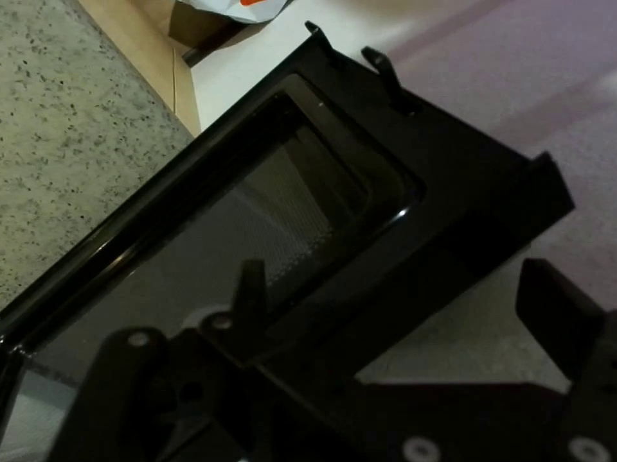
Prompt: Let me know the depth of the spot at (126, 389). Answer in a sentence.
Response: Looking through the camera, the spot at (126, 389) is about 9.0 cm away.

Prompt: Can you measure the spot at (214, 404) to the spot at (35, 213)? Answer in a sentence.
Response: As the crow flies, the spot at (214, 404) to the spot at (35, 213) is 35.3 cm.

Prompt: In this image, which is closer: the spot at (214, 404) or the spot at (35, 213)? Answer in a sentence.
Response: Comparing the spot at (214, 404) and the spot at (35, 213), the smaller distance from the camera belongs to the spot at (214, 404).

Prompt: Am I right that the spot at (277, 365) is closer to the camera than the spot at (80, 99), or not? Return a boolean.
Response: true

